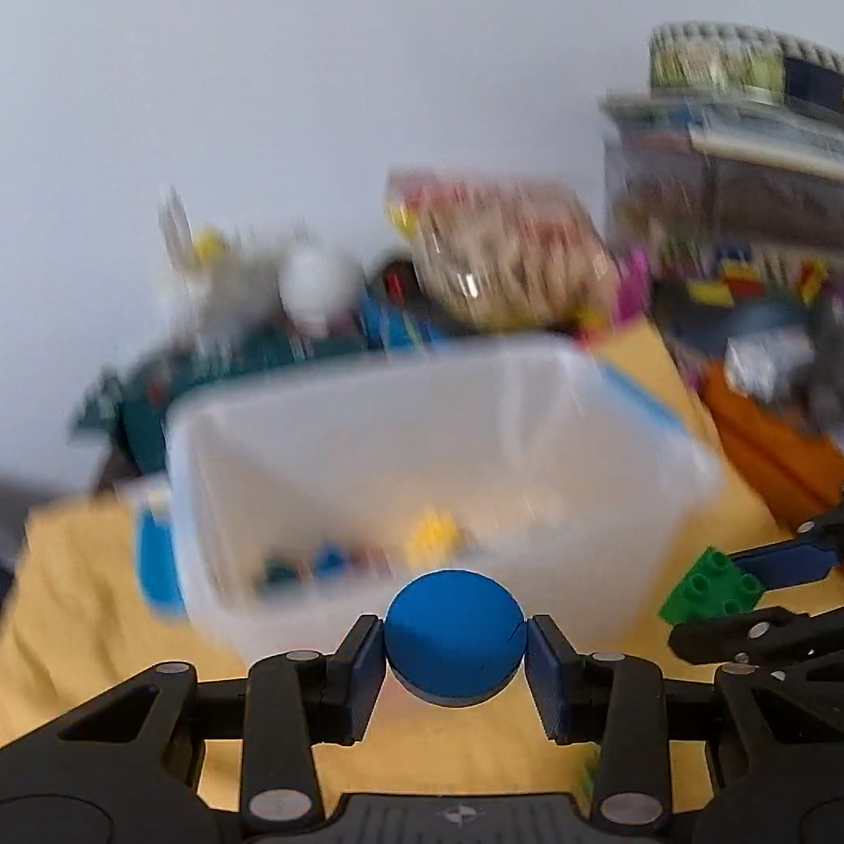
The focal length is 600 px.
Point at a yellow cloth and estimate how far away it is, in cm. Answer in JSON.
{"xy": [76, 628], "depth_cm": 32.5}
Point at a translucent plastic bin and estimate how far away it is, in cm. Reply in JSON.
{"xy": [572, 481], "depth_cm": 42.3}
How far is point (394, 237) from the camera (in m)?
0.682
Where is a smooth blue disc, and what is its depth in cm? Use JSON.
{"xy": [452, 628], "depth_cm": 14.7}
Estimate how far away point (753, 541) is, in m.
0.429
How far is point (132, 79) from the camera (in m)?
0.475
